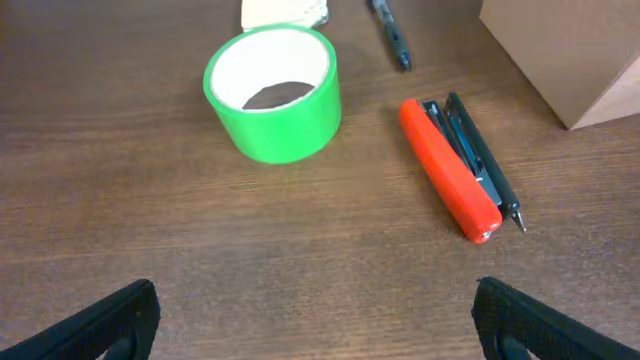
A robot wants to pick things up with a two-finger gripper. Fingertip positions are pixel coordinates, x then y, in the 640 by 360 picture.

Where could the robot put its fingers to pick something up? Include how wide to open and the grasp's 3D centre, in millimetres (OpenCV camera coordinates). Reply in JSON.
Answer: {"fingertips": [[296, 88], [363, 84]], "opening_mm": 49, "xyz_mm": [6, -69, 235]}

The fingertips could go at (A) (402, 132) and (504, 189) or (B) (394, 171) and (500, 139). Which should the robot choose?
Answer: B

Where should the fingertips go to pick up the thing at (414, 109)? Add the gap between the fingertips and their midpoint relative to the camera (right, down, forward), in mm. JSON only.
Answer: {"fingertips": [[408, 179], [500, 153]], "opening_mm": 63, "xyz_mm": [86, -9, 210]}

